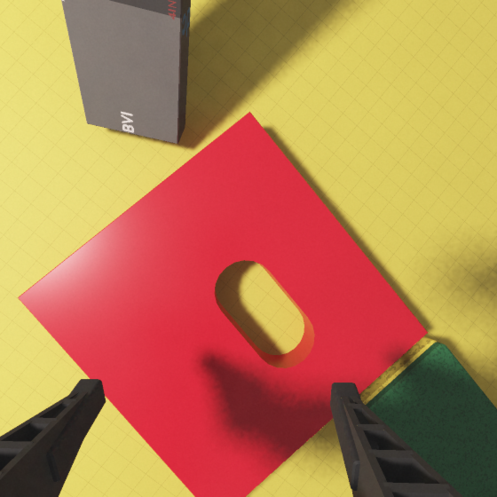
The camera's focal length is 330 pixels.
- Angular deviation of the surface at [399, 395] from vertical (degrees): 90
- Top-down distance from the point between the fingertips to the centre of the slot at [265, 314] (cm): 2.8
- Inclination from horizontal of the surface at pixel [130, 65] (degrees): 51
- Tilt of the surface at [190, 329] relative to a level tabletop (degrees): 0
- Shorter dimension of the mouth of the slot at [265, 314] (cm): 3.2
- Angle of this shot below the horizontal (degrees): 85
